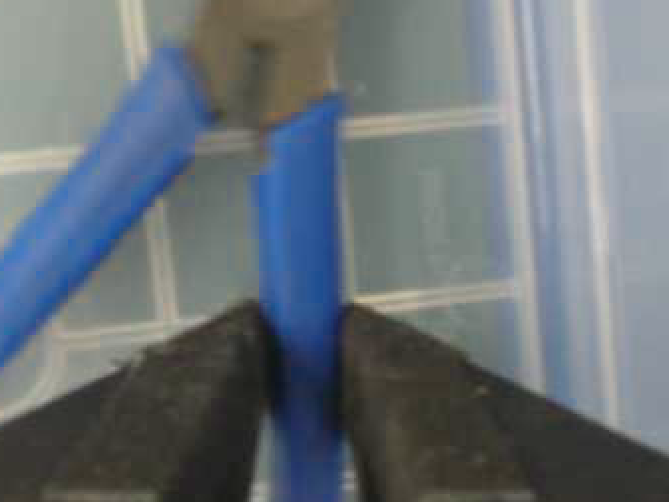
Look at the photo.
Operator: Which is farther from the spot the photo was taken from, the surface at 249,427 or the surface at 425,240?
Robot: The surface at 425,240 is the farther one.
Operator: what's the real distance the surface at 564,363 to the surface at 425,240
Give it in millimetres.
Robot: roughly 27 mm
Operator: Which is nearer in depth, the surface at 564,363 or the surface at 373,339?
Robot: the surface at 373,339
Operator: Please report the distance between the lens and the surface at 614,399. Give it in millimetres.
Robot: Around 184 mm.
